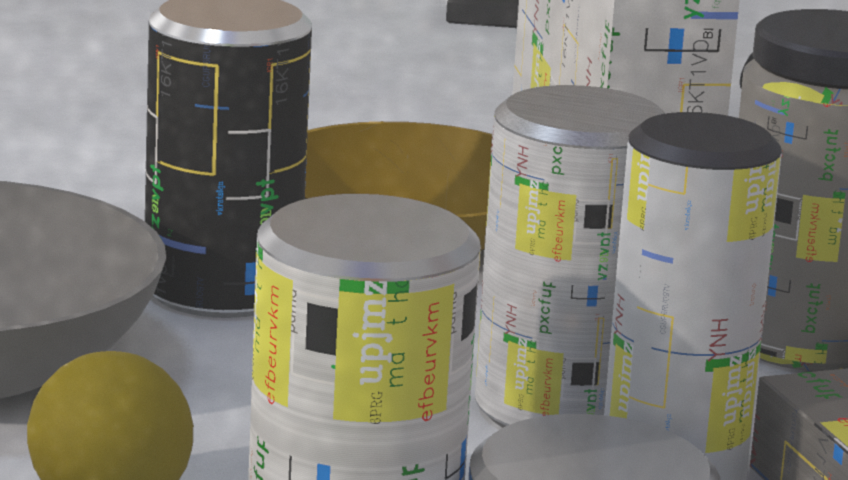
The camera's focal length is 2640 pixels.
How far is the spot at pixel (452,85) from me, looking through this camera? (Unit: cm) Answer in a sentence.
The spot at pixel (452,85) has a depth from the camera of 141.3 cm.
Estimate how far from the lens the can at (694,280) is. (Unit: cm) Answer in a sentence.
The camera is separated from the can at (694,280) by 90.4 cm.
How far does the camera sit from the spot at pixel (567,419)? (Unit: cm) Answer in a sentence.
Relative to the camera, the spot at pixel (567,419) sits at a depth of 92.1 cm.
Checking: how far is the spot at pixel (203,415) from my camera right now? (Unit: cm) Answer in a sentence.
Seen from the camera, the spot at pixel (203,415) lies at a depth of 99.2 cm.
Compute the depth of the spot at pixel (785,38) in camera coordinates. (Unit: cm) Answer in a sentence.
The distance between the lens and the spot at pixel (785,38) is 103.3 cm.
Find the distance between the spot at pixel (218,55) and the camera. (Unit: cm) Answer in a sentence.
The spot at pixel (218,55) lies at roughly 104.2 cm from the camera.
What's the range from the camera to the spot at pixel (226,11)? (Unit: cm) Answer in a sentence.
The picture puts the spot at pixel (226,11) at a depth of 107.0 cm.
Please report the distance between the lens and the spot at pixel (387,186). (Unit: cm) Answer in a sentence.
Relative to the camera, the spot at pixel (387,186) sits at a depth of 122.4 cm.
